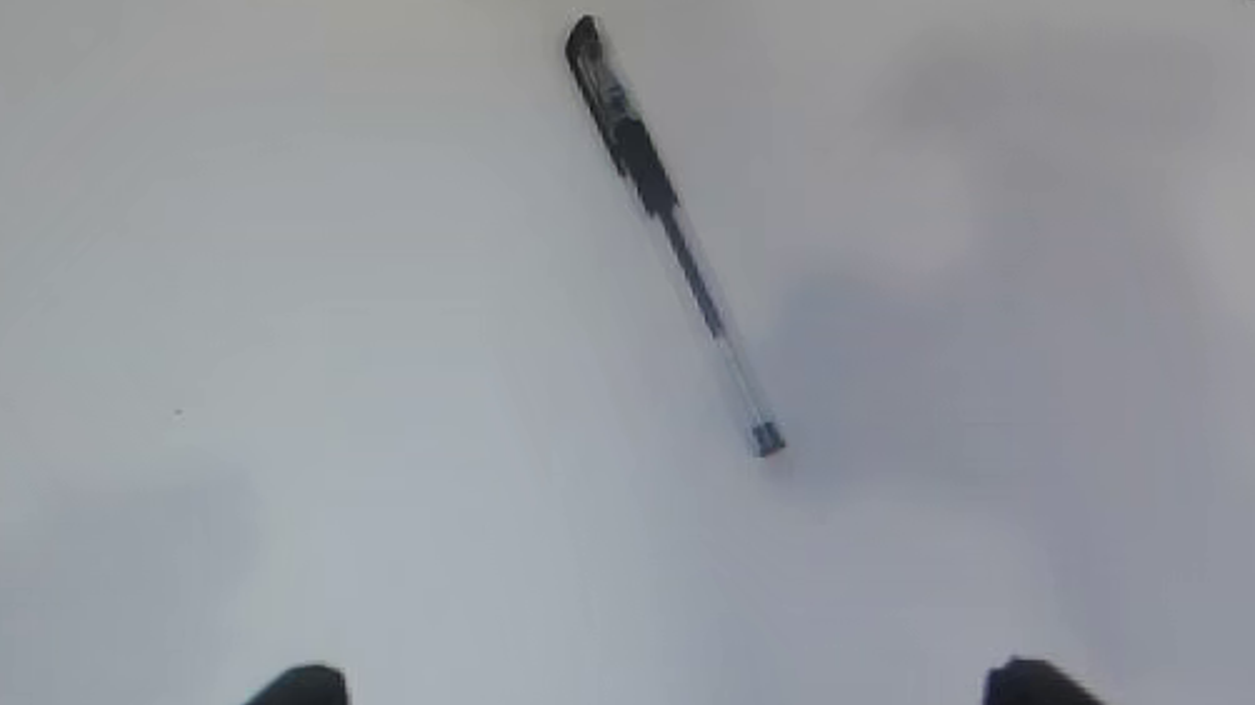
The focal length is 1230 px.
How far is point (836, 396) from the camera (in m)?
0.375
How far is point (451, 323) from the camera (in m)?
0.373
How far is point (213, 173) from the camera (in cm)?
37.9
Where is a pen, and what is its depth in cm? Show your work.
Location: (626, 136)
Opposite edges: (575, 25), (769, 453)
Apparent size = √((769 − 575)² + (453 − 25)²) = 470 px
Actual size ≈ 14.9 cm
Distance from the camera = focal length × actual size ÷ apparent size = 1230 × 14.9 ÷ 470 = 39.0 cm
